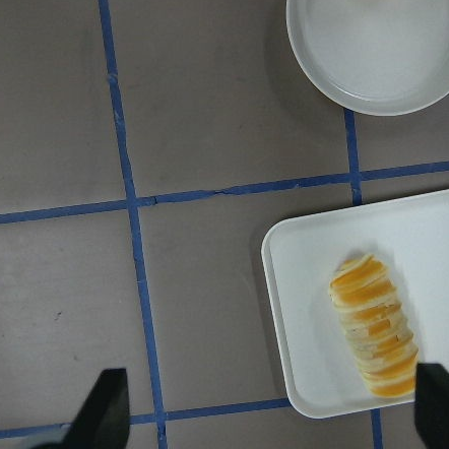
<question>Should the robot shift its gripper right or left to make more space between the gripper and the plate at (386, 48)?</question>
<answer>left</answer>
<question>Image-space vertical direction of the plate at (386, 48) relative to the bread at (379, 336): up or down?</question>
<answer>up</answer>
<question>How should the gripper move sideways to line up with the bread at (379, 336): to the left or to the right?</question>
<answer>right</answer>
